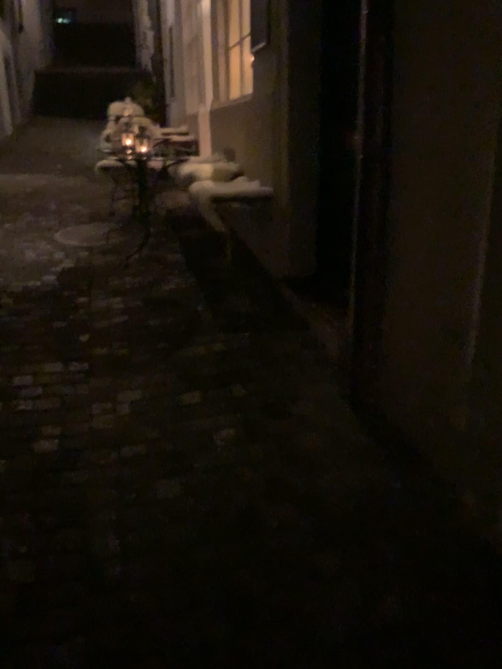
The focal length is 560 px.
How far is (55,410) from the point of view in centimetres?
234

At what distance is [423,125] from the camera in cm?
174

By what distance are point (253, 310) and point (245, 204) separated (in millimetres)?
1047

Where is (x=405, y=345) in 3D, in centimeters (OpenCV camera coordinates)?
(55, 6, 200)

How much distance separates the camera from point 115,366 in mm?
2707

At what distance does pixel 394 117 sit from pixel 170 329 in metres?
1.65

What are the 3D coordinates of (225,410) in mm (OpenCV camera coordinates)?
(-103, 342, 2316)

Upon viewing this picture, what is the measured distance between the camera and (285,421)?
2.24 meters

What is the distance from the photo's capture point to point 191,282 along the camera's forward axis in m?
3.71

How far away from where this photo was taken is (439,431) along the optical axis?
185cm

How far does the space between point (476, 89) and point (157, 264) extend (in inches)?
115

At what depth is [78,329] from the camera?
3.09m

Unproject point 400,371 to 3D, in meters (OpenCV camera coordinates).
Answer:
(0.55, 0.16, 2.06)

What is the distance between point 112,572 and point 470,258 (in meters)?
1.33

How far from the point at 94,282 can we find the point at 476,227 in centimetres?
282

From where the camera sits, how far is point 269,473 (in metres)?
1.96

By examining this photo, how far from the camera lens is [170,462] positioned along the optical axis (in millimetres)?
2031
